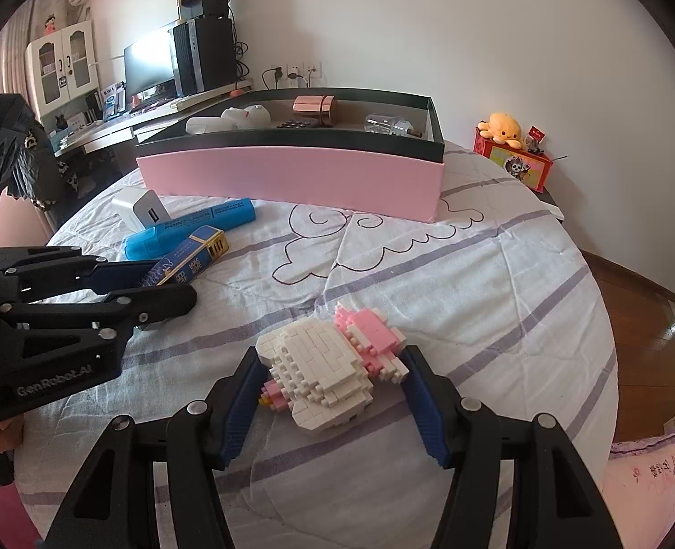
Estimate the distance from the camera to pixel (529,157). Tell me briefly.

Pixel (529,157) appears at a camera distance of 84.5 centimeters.

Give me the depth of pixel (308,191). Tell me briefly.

The depth of pixel (308,191) is 19.6 centimeters.

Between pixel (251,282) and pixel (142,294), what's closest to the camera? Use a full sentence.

Of pixel (251,282) and pixel (142,294), the camera is closer to pixel (142,294).

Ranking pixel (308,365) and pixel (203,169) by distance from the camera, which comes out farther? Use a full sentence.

When pixel (308,365) and pixel (203,169) are compared by camera distance, the farther is pixel (203,169).

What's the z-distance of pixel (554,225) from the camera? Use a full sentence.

The distance from the camera to pixel (554,225) comes out to 19.3 centimeters.

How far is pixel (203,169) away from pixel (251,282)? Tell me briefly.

The straight-line distance between pixel (203,169) and pixel (251,282) is 12.7 centimeters.

